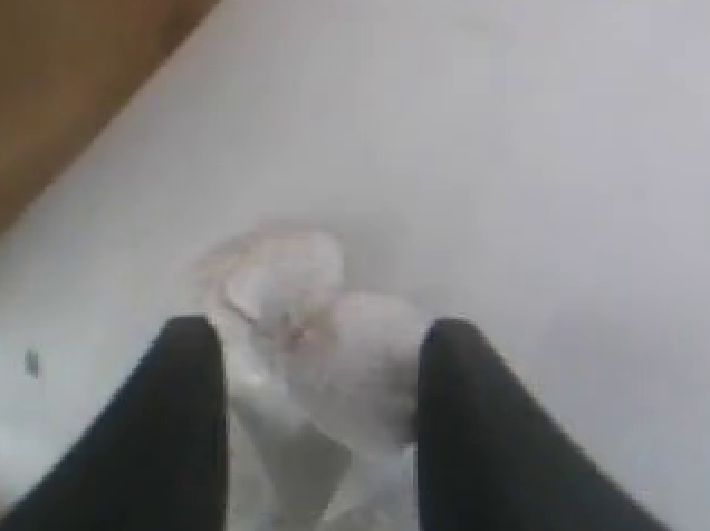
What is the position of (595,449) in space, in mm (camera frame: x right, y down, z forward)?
(29, 22, 139)

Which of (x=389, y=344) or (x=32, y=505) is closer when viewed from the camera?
(x=32, y=505)

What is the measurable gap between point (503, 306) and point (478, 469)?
0.048 meters

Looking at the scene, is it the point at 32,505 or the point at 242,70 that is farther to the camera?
the point at 242,70

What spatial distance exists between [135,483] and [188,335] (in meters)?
0.032

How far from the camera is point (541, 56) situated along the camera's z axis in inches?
5.57

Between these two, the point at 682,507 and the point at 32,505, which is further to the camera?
the point at 682,507

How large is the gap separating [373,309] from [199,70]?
1.69 inches

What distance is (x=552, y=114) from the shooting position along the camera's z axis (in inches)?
5.55

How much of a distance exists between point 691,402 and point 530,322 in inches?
0.82

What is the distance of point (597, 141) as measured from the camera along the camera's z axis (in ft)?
0.460

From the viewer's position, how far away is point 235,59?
14.7cm

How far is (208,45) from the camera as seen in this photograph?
0.483ft

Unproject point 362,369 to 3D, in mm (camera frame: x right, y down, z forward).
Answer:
(1, 11, 126)

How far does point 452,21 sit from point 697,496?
0.065 meters

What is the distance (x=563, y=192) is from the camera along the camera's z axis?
0.461 ft

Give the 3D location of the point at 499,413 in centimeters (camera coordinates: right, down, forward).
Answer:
(1.3, 1.3, 10.3)

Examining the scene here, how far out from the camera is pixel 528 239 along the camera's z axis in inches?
5.54

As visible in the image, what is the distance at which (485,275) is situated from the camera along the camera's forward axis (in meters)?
0.141

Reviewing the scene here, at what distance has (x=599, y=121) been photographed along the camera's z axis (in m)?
0.140
